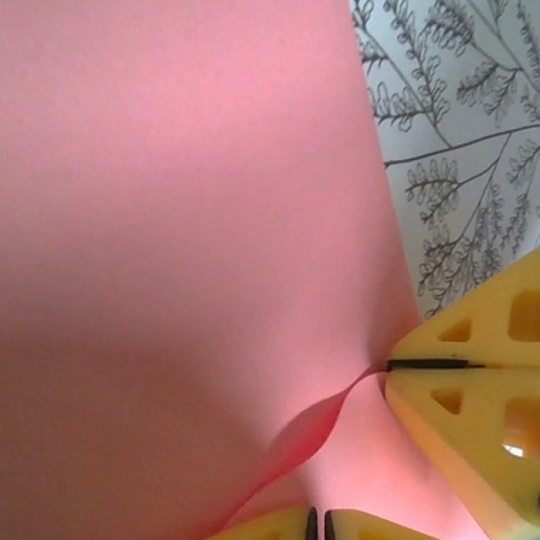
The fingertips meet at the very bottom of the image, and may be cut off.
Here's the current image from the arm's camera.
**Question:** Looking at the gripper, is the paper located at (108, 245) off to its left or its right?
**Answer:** left

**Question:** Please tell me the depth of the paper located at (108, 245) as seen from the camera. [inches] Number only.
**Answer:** 2.6

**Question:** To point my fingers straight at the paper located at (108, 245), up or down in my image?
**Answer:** up

